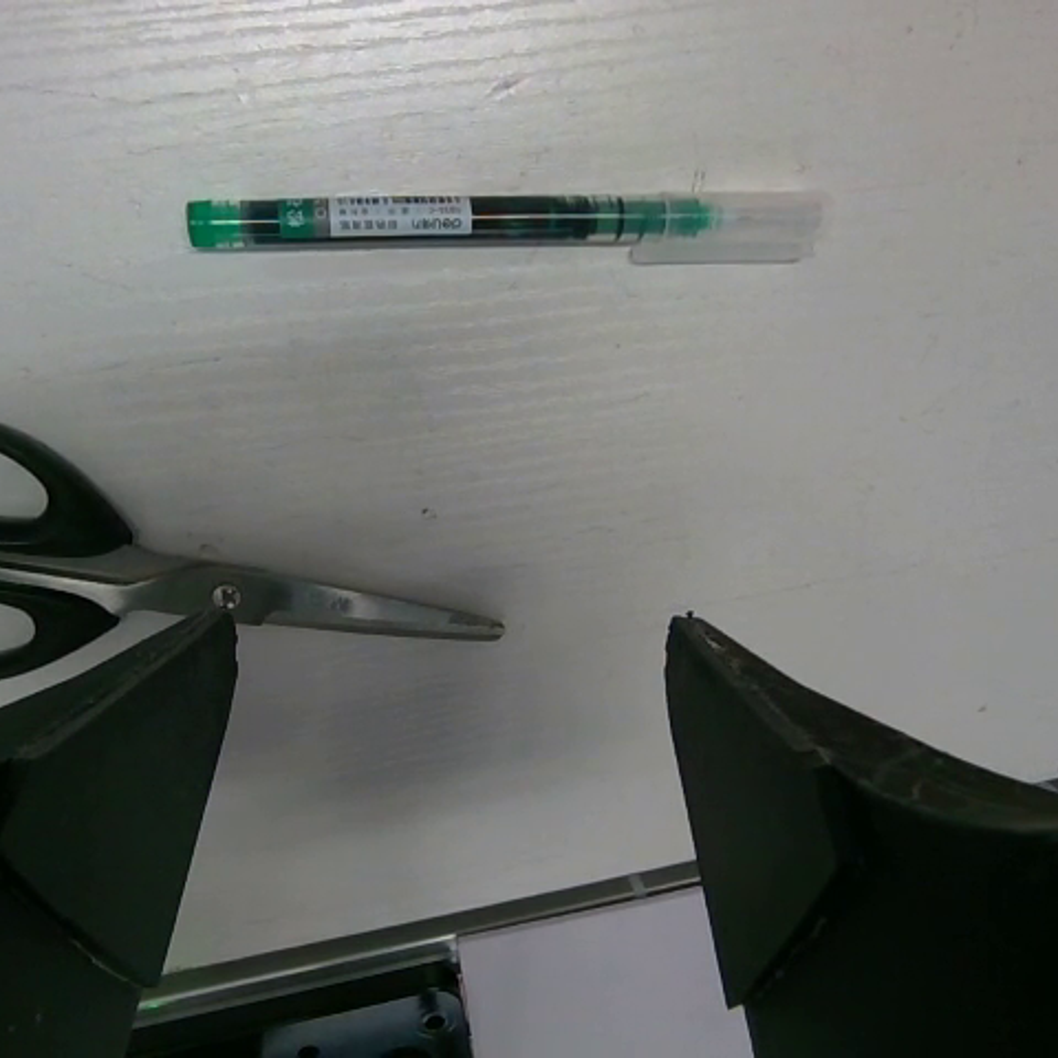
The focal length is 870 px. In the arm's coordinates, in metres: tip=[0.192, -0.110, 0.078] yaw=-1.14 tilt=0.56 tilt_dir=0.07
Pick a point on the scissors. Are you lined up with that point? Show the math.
Scissors: at (69, 567)
Where the gripper would land: (397, 505)
Gap right in the image ≈ -0.077 m
Gap up in the image ≈ -0.007 m
Image right, in the arm's axes = (cos(yaw), sin(yaw)) = (cos(-1.14), sin(-1.14)) = (0.418, -0.909)
Image up, in the arm's axes = (-sin(yaw), cos(yaw)) = (0.909, 0.418)
Move = gap right × image right + gap up × image up = -0.077 × (0.418, -0.909) + (-0.007) × (0.909, 0.418) = (-0.039, 0.067) m
Target = tip + move = (0.192, -0.110) + (-0.039, 0.067) = (0.153, -0.043) m
Distance to move = √((-0.039)² + 0.067²) = 0.078 m
Lined up (within 0.02 m)? 0.078 ≥ 0.02, so no
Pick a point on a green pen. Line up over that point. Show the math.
Green pen: at (730, 225)
Where the gripper would land: (397, 505)
Gap right in the image ≈ 0.076 m
Gap up in the image ≈ 0.065 m
Image right, in the arm's axes = (cos(yaw), sin(yaw)) = (cos(-1.14), sin(-1.14)) = (0.418, -0.909)
Image up, in the arm's axes = (-sin(yaw), cos(yaw)) = (0.909, 0.418)
Move = gap right × image right + gap up × image up = 0.076 × (0.418, -0.909) + 0.065 × (0.909, 0.418) = (0.091, -0.042) m
Target = tip + move = (0.192, -0.110) + (0.091, -0.042) = (0.283, -0.152) m
Distance to move = √(0.091² + (-0.042)²) = 0.100 m
Lined up before the move (within 0.02 m)? 0.100 ≥ 0.02, so no
